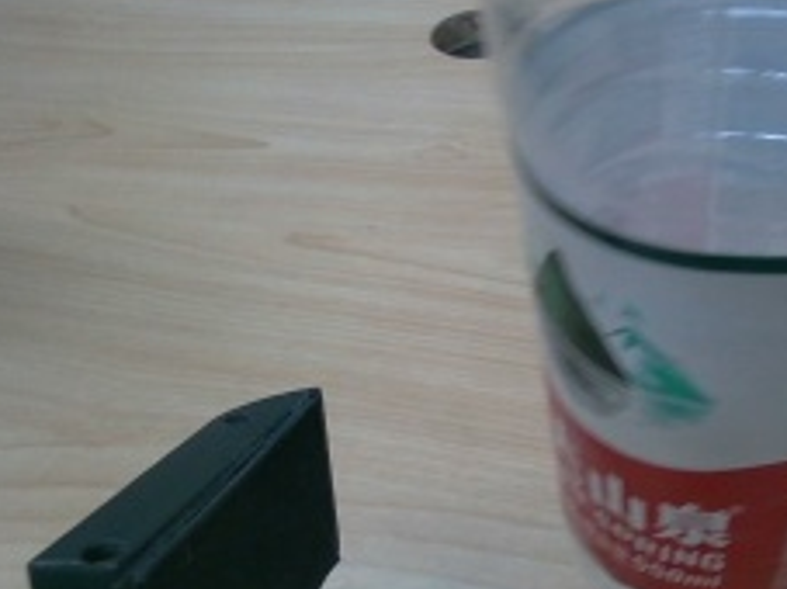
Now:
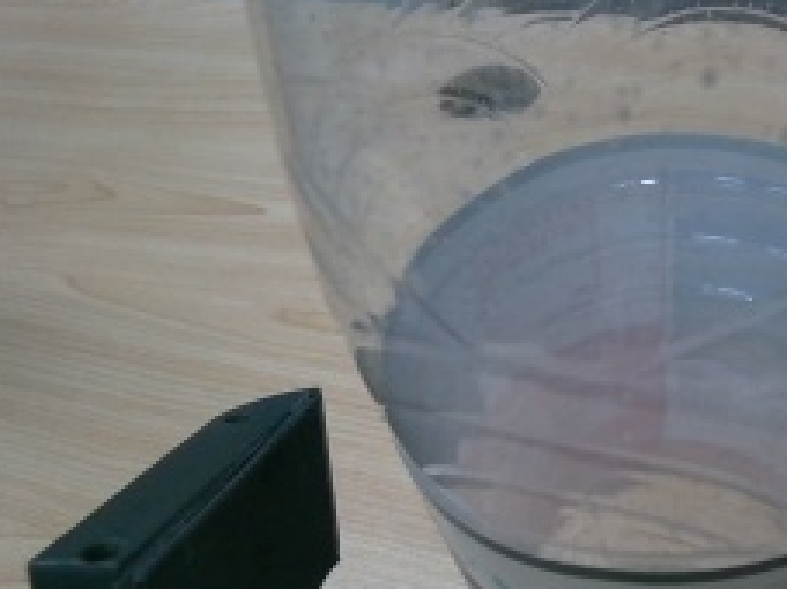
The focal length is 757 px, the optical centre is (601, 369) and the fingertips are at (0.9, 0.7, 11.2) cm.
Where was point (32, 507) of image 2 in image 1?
[59, 418]
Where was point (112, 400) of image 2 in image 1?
[129, 319]
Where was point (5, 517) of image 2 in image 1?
[31, 428]
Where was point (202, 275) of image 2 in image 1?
[210, 203]
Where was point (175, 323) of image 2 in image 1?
[186, 248]
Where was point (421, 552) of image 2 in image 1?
[453, 446]
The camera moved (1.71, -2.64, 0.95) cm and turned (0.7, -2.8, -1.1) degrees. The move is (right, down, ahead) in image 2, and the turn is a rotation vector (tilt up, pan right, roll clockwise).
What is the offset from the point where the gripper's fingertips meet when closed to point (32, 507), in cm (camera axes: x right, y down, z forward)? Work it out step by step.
Match in image 1: (59, 418)
Lens distortion: small
Corrected for the turn = (59, 418) rotated by (-0.7, 2.8, 1.1) degrees = (112, 416)
Disparity in y = 416 - 507 = -91 px
Pixels from centre = 416 - 369 = 47 px
Depth = (focal length × move down - pixels from centre × move ahead) / disparity = (757 × (-2.64) - 47 × 0.95) / (-91) = (-1998.48 - 44.65) / (-91) = -2043.13 / (-91) = 22.5 cm
Right of the camera ≈ -17.1 cm
Down from the camera ≈ 4.1 cm
From the fingertips = (right, down, depth) - fingertips = (-17.1, 4.1, 22.5) - (0.9, 0.7, 11.2) = (-18.0, 3.4, 11.3) cm
Would closing now pinch that exact spot? no
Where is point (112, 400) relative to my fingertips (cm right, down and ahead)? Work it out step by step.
Match in image 1: (129, 319)
Lens distortion: small
Corrected for the turn = (129, 319) rotated by (-0.7, 2.8, 1.1) degrees = (180, 321)
Disparity in y = 321 - 400 = -79 px
Pixels from centre = 321 - 369 = -48 px
Depth = (focal length × move down - pixels from centre × move ahead) / disparity = (757 × (-2.64) - (-48) × 0.95) / (-79) = (-1998.48 - (-45.6)) / (-79) = -1952.88 / (-79) = 24.7 cm
Right of the camera = (x - centre x) × depth / focal length = (112 - 601) × 24.7 / 757 = -16.0 cm
Down from the camera = (y - centre y) × depth / focal length = (400 - 369) × 24.7 / 757 = 1.0 cm
From the fingertips = (right, down, depth) - fingertips = (-16.0, 1.0, 24.7) - (0.9, 0.7, 11.2) = (-16.9, 0.3, 13.5) cm
Would closing now pinch that exact spot? no
